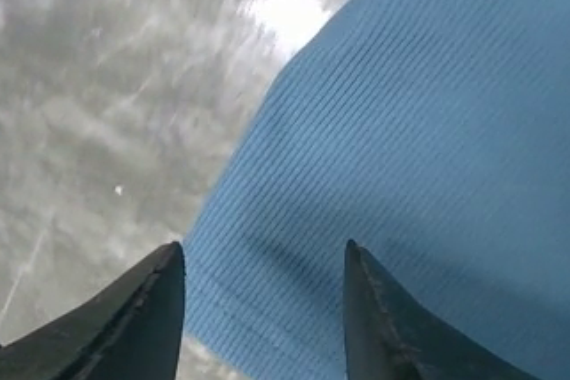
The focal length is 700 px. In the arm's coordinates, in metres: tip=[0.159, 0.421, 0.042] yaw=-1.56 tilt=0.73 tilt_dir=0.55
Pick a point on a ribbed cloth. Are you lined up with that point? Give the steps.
Ribbed cloth: pixel (565, 114)
Where the gripper would land if lowered straight down: (306, 230)
Gap right in the picture ~ 0.056 m
Gap up in the picture ~ 0.032 m
Picture right, in the arm's axes = (cos(yaw), sin(yaw)) = (cos(-1.56), sin(-1.56)) = (0.011, -1.000)
Picture up, in the arm's axes = (-sin(yaw), cos(yaw)) = (1.000, 0.011)
Move = gap right * picture right + gap up * picture up = 0.056 * (0.011, -1.000) + 0.032 * (1.000, 0.011) = (0.033, -0.056) m
Goal = tip + move = (0.159, 0.421) + (0.033, -0.056) = (0.192, 0.365) m
Distance to move = sqrt(0.033**2 + (-0.056)**2) = 0.065 m
Lined up (within 0.02 m)? 0.065 >= 0.02, so no
